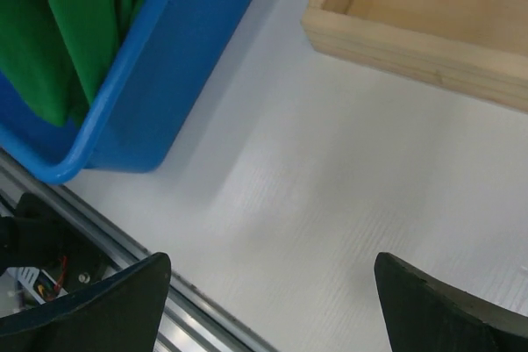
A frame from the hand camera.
From which side should air be blown at the blue bin seen at x=170, y=52 to move it away from the photo's middle, left or right? -> right
Is the right half of the image free of the part of the blue bin seen at x=170, y=52? -> yes
